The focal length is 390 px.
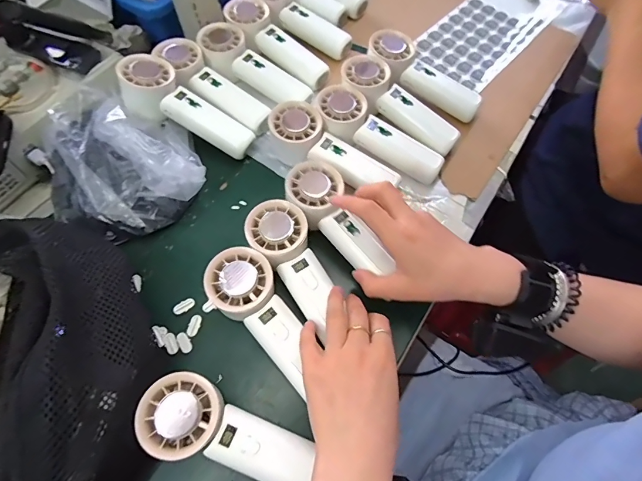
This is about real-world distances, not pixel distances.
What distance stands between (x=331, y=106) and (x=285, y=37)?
0.140 m

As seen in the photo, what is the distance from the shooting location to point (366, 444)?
263mm

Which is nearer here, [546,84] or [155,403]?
[155,403]

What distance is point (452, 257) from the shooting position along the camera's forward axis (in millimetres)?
330

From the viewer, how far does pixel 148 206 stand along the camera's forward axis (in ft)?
1.317

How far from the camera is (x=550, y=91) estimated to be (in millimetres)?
520

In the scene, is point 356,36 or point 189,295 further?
point 356,36

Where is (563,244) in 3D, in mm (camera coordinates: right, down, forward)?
(366, 5, 578)

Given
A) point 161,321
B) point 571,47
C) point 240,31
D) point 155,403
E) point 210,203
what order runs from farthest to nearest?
point 571,47 > point 240,31 > point 210,203 > point 161,321 > point 155,403

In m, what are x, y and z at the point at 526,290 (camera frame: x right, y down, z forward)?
(0.176, 0.043, 0.332)

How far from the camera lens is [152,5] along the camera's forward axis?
1.610ft

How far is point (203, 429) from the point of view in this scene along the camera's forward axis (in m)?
0.297

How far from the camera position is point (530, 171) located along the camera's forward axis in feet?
2.008

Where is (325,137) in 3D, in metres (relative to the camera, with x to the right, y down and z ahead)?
(0.005, -0.114, 0.426)

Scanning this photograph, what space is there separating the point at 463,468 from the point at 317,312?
8.45 inches

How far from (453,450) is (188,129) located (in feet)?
1.499

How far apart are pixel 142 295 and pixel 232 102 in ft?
0.791

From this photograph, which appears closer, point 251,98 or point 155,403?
point 155,403

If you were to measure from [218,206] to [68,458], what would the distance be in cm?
25.4

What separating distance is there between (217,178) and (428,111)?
257mm

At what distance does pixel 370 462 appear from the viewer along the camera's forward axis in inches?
10.13

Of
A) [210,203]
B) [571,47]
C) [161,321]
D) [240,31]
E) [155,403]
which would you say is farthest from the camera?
[571,47]

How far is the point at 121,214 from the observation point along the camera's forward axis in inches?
15.70
